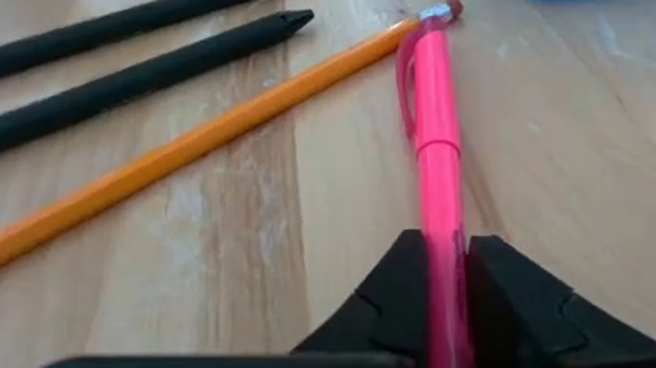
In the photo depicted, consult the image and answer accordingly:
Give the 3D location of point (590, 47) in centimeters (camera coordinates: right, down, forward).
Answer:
(9.6, -5.0, 17.4)

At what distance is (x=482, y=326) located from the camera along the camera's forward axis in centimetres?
8.3

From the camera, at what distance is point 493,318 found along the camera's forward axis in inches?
3.03

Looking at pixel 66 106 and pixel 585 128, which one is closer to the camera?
pixel 585 128

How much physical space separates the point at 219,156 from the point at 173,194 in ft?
0.059

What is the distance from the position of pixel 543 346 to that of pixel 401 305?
0.020 metres

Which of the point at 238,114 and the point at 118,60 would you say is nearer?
the point at 238,114

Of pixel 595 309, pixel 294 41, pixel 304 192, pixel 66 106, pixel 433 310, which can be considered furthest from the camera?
pixel 294 41

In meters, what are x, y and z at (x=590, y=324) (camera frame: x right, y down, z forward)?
(0.034, 0.018, 0.062)

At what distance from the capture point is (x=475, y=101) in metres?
0.164

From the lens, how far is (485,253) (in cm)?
8.9

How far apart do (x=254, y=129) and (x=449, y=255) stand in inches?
3.65

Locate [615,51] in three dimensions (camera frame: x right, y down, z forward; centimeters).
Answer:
(10.4, -4.8, 17.1)

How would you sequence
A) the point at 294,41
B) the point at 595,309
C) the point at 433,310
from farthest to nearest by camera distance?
the point at 294,41
the point at 433,310
the point at 595,309

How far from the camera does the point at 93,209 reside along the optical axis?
5.97 inches

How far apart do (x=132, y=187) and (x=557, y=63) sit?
14.4 centimetres

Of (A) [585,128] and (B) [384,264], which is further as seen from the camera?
(A) [585,128]

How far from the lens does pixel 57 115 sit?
0.590 ft

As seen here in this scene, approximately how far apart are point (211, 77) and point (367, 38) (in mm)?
59

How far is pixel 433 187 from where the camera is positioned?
106 mm

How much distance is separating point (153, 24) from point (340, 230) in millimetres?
140

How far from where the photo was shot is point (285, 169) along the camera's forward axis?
6.08 inches

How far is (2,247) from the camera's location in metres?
0.144
